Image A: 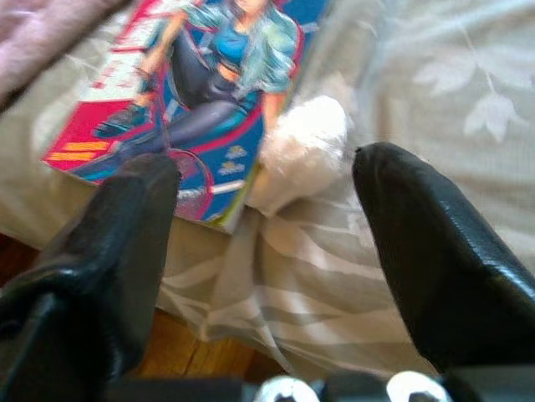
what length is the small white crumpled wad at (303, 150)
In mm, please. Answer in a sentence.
The object referred to as the small white crumpled wad at (303, 150) is roughly 72 mm long.

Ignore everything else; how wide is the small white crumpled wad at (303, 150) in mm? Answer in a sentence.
To grasp the small white crumpled wad at (303, 150), the gripper must open about 46 mm.

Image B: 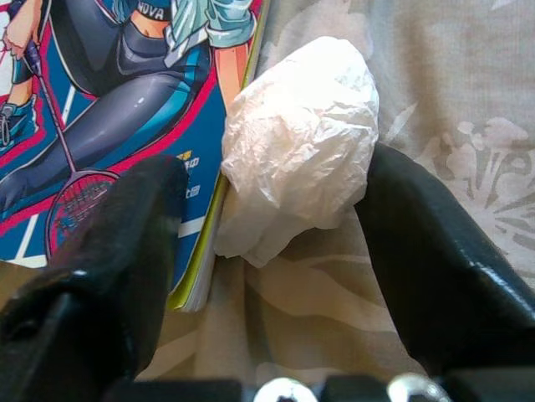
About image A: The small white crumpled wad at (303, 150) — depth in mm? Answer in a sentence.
The small white crumpled wad at (303, 150) sits 167 mm from the camera.

